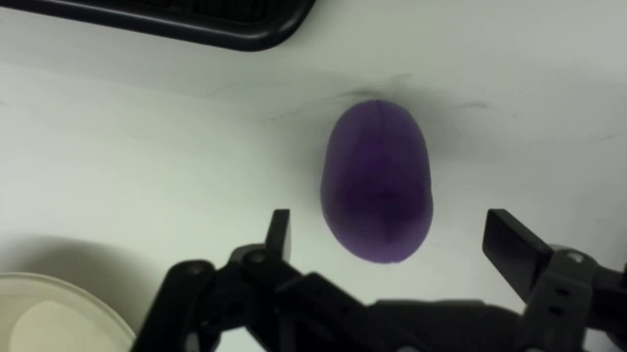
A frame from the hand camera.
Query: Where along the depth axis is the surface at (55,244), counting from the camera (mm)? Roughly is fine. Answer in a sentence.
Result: The surface at (55,244) is at a depth of 237 mm.
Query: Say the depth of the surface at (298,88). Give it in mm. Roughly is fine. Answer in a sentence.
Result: Measured from the camera, the surface at (298,88) is 214 mm away.
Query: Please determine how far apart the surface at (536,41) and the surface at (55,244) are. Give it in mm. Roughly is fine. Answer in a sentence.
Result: A string stretched from the surface at (536,41) to the surface at (55,244) would measure 323 mm.
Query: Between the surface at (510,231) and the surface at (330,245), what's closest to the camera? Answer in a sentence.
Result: From the camera's viewpoint, the closer of the surface at (510,231) and the surface at (330,245) is the surface at (510,231).
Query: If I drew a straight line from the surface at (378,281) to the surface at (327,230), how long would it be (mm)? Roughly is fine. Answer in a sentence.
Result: From the surface at (378,281) to the surface at (327,230) it is 50 mm.
